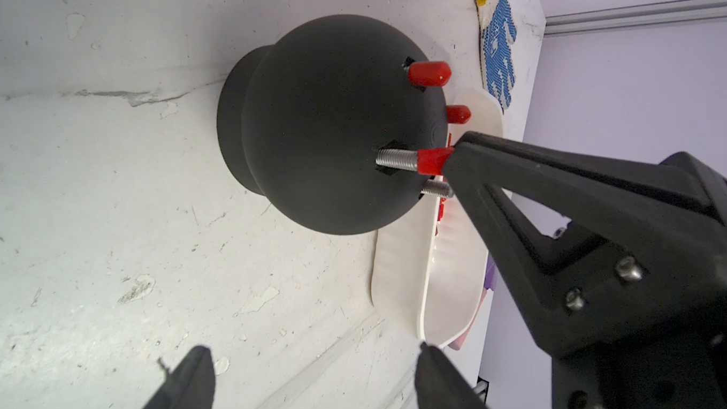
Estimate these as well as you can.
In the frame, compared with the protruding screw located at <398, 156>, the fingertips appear lower.
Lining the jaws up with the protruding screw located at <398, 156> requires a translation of 34 mm right and 19 mm up.
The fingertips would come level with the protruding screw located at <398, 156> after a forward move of 80 mm.
